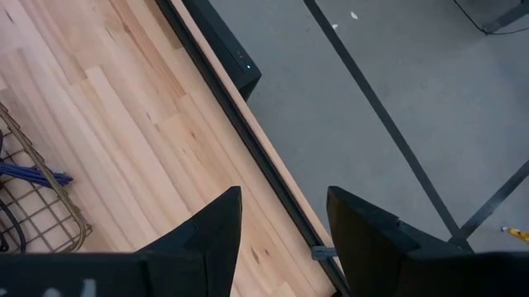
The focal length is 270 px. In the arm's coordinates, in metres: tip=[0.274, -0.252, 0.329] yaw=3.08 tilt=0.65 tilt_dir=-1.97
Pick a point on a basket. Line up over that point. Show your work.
Basket: pixel (52, 223)
Where the gripper would land: (216, 212)
Error right in the picture ≈ -0.222 m
Error up in the picture ≈ -0.018 m
Picture right, in the arm's axes = (cos(yaw), sin(yaw)) = (cos(3.08), sin(3.08)) = (-0.998, 0.062)
Picture up, in the arm's axes = (-sin(yaw), cos(yaw)) = (-0.062, -0.998)
Move = error right · picture right + error up · picture up = -0.222 · (-0.998, 0.062) + (-0.018) · (-0.062, -0.998) = (0.223, 0.004) m
Target = tip + move = (0.274, -0.252) + (0.223, 0.004) = (0.497, -0.248) m
Distance to move = √(0.223² + 0.004²) = 0.223 m
Lined up to begin with (within 0.02 m)? 0.223 ≥ 0.02, so no
